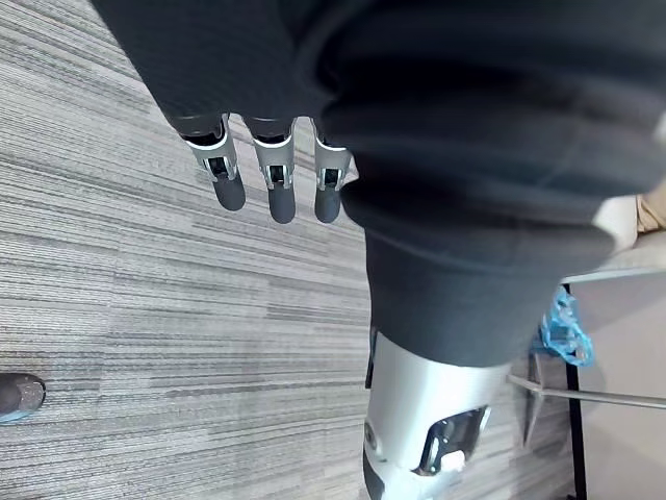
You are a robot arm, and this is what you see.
Depth check: is pixel 366,156 in front of pixel 50,420 from the camera's point of view? Answer: Yes
Pixel 277,460 farther than pixel 116,48 by? Answer: 10.0 cm
Compare pixel 197,461 with pixel 50,134: which one is closer to the camera? Answer: Pixel 50,134
Find the real distance, not the image one, between pixel 116,48 and pixel 366,156. Answer: 67.9 cm
Let me check the distance from pixel 50,134 to pixel 147,390. Answer: 40.9 cm
